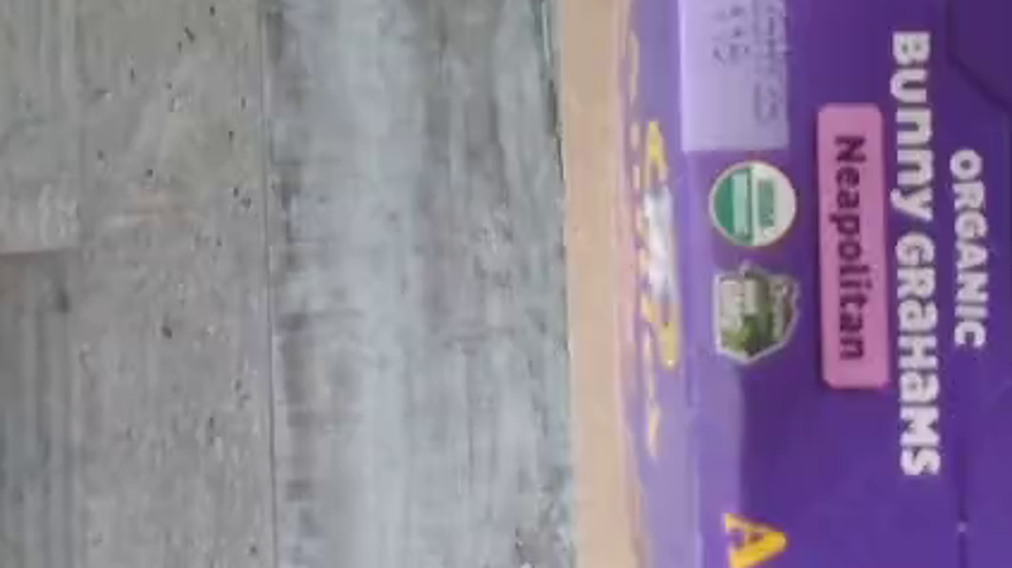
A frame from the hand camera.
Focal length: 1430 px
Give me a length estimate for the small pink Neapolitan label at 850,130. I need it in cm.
Roughly 3.2 cm.

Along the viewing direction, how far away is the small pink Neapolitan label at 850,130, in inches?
Looks like 6.4 in.

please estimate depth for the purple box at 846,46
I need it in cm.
16.4 cm or so.

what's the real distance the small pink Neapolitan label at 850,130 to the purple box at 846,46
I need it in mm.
The distance is about 10 mm.

